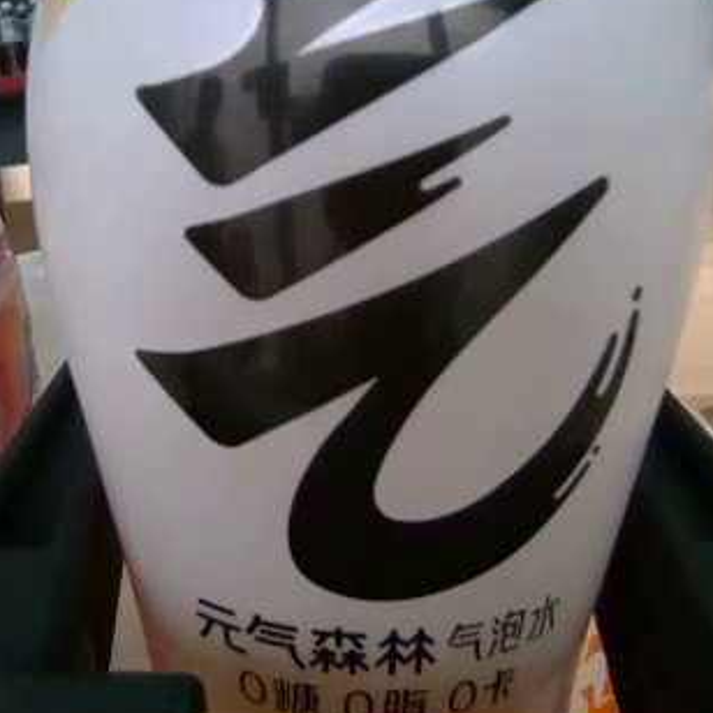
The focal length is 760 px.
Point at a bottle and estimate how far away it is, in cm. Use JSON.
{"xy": [376, 278], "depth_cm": 6.0}
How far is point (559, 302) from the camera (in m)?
0.06
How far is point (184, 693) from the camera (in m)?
0.06
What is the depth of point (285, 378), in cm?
6.4
